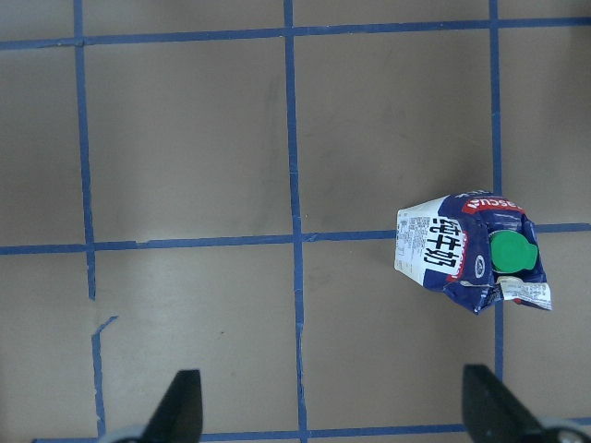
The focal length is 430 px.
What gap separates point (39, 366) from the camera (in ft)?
1.691

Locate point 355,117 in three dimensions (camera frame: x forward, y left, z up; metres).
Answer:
(0.498, -0.068, 0.120)

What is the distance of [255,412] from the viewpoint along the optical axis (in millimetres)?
518

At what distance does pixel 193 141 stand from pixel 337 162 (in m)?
0.169

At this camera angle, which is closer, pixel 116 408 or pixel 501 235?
pixel 501 235

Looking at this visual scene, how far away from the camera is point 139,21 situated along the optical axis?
49.1cm

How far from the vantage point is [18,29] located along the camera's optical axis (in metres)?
0.492

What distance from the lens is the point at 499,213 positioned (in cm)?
33.4

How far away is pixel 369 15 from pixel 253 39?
136mm

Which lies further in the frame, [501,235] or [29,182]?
[29,182]

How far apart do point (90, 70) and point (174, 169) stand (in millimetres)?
148

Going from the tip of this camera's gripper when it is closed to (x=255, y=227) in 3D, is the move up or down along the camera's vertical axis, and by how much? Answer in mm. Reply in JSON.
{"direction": "up", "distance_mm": 51}

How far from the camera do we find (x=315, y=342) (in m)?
0.513

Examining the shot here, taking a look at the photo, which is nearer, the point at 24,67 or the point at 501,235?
the point at 501,235

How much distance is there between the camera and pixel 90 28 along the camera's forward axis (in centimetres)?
49.2

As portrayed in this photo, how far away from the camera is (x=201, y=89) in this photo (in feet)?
1.627

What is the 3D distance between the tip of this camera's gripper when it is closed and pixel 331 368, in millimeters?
376

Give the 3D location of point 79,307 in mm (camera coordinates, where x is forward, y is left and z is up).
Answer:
(511, 259, -103)

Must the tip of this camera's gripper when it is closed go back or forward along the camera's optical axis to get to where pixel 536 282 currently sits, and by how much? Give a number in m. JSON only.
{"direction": "forward", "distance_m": 0.152}

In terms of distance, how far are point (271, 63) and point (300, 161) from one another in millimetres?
118

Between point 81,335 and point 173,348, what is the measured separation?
0.110 metres

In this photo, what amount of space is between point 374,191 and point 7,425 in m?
0.528

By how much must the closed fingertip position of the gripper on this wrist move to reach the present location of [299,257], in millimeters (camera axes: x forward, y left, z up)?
(347, 9, 15)

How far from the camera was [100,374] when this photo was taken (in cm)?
51.6

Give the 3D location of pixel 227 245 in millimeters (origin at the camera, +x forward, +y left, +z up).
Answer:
(507, 82, -29)
